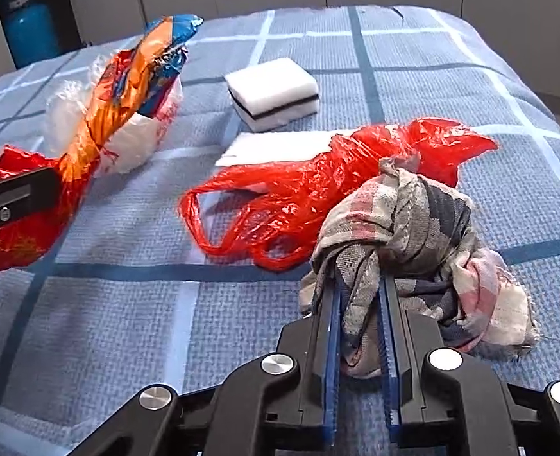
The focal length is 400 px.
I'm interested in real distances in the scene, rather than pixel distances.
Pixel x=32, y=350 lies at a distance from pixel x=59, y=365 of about 23 mm.
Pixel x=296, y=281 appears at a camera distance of 183 mm.
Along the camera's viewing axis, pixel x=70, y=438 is 136 mm out.
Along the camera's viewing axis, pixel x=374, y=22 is 402 mm out.
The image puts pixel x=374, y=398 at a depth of 136 mm.
